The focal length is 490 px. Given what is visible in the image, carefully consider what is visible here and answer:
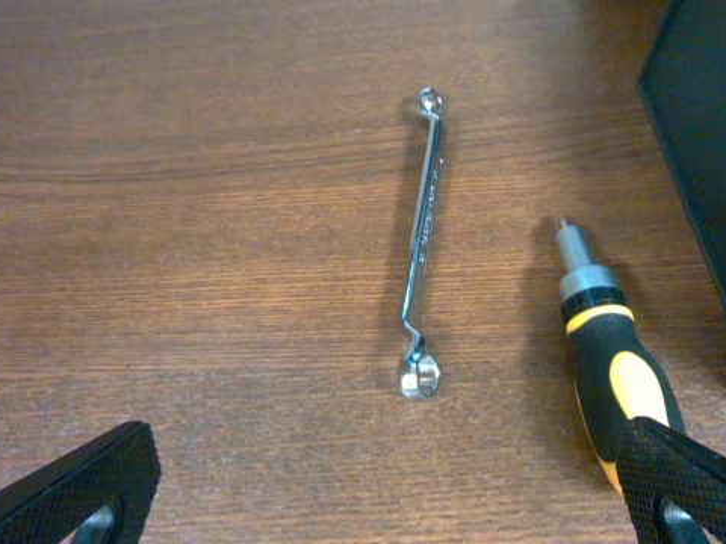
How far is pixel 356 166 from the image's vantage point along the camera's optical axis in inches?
10.02

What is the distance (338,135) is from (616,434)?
19.5 cm

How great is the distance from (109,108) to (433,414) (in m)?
0.263

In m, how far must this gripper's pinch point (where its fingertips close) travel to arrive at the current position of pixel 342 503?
0.096

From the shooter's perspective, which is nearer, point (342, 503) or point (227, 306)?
point (342, 503)

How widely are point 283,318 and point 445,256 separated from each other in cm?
7.7

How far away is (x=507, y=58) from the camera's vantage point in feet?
0.925

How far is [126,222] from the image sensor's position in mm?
255

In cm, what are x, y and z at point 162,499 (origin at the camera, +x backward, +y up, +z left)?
(-18.5, -8.5, 7.4)

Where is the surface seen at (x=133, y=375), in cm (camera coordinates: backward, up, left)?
(-21.2, -4.4, 9.6)

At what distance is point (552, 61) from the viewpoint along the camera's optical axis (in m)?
0.276

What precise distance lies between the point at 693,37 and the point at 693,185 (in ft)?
0.227

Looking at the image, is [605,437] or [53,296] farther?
[53,296]

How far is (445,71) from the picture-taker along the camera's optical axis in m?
0.283

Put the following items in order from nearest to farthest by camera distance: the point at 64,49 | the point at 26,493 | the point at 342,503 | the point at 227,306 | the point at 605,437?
1. the point at 26,493
2. the point at 605,437
3. the point at 342,503
4. the point at 227,306
5. the point at 64,49

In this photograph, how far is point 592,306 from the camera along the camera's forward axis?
0.177 metres

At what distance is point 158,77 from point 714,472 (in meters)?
0.337

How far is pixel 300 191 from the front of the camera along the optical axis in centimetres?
25.1

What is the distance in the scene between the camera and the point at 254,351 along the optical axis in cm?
21.0

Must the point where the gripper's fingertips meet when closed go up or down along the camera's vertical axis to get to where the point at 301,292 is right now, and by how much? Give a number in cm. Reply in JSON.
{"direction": "up", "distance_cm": 2.5}

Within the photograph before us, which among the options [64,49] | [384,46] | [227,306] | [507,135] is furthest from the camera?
[64,49]

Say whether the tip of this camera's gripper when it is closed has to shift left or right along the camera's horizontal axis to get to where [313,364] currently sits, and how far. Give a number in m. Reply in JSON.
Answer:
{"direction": "left", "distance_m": 0.025}

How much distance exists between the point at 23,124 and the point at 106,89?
2.03 inches

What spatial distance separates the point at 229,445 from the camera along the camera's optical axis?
0.630 ft

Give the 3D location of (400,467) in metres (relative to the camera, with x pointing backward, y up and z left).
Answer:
(-0.179, -0.072, -0.014)

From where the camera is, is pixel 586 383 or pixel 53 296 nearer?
pixel 586 383

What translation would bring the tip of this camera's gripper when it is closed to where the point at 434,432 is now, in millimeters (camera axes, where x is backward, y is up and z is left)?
(-89, -27, -23)
